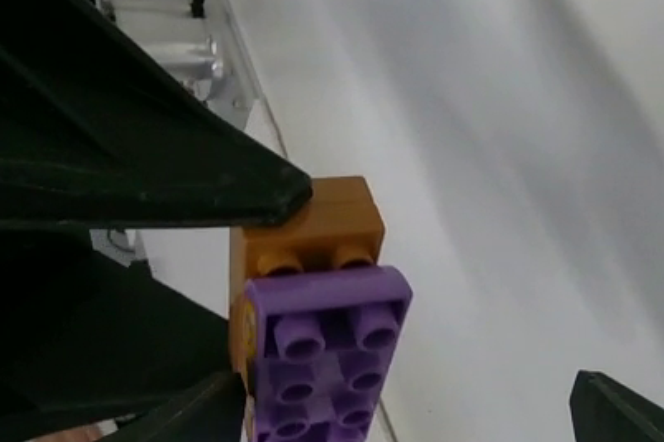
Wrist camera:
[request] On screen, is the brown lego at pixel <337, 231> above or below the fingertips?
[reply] Above.
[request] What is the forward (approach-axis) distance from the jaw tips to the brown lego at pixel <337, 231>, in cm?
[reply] 2.0 cm.
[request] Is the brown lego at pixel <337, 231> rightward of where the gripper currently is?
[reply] No.
